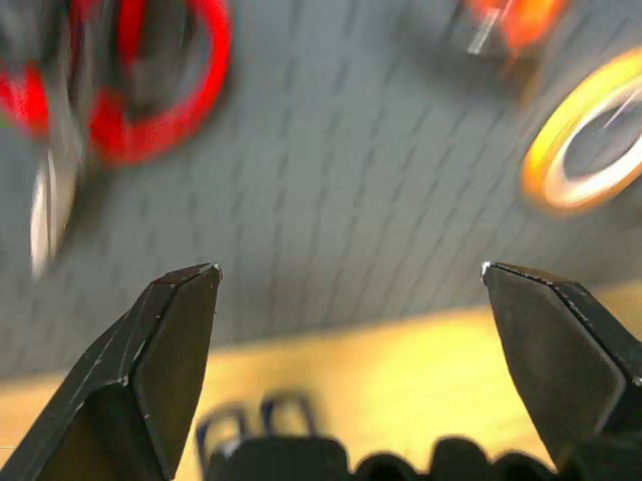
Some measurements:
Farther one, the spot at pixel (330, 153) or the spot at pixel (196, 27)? spot at pixel (330, 153)
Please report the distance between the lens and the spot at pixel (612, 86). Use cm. 21.0
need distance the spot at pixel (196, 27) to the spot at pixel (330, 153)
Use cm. 8.7
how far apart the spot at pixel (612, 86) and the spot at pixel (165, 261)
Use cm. 26.9
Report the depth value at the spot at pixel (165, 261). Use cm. 23.9
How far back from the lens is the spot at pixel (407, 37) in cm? 17.2
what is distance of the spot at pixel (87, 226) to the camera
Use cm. 20.7
